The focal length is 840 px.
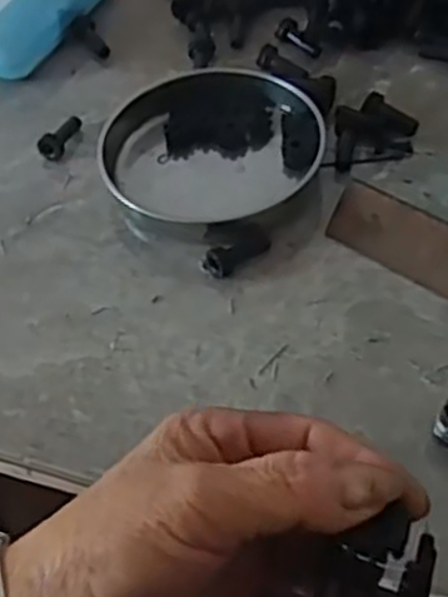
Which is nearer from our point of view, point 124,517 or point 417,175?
point 124,517

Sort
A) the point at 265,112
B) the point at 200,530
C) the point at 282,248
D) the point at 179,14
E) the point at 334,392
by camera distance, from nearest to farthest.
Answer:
the point at 200,530
the point at 334,392
the point at 282,248
the point at 265,112
the point at 179,14

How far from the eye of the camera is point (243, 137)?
0.57 m

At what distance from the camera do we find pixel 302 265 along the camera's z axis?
1.625 feet

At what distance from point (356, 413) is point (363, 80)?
0.920 feet

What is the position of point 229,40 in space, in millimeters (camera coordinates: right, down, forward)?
(5, -200, 639)

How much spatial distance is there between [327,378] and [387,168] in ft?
0.55

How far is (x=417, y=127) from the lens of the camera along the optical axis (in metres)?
0.56

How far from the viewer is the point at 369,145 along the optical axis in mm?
552

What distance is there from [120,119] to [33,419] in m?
0.21

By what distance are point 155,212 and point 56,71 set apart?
178 mm

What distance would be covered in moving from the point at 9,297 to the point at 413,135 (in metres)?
0.28

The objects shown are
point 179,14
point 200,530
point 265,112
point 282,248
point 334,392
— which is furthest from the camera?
point 179,14

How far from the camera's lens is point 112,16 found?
676 mm

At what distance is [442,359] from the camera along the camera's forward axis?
45.1 cm

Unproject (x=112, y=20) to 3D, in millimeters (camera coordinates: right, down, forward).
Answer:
(-92, -228, 672)

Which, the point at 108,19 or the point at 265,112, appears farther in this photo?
the point at 108,19

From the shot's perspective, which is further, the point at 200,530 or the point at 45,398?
the point at 45,398

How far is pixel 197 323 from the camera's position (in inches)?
18.58

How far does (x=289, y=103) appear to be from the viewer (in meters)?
0.56

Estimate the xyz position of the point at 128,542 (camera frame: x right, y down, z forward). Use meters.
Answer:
(-0.028, 0.071, 0.248)

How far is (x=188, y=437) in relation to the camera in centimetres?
28.4

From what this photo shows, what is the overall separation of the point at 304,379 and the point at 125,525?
209 mm
